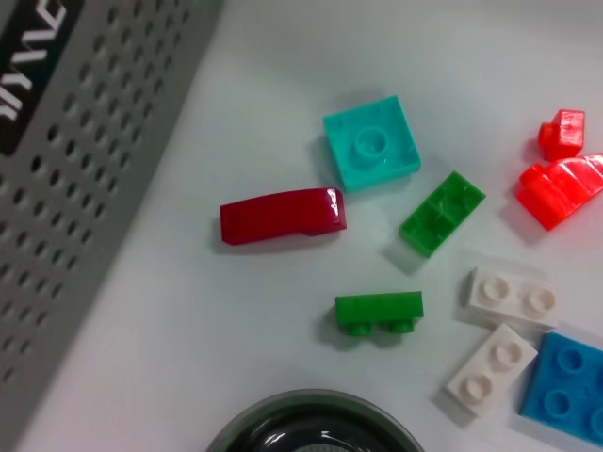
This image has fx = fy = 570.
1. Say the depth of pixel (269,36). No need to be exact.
26cm.
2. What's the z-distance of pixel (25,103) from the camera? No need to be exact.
15cm.
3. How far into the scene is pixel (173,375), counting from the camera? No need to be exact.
22cm.
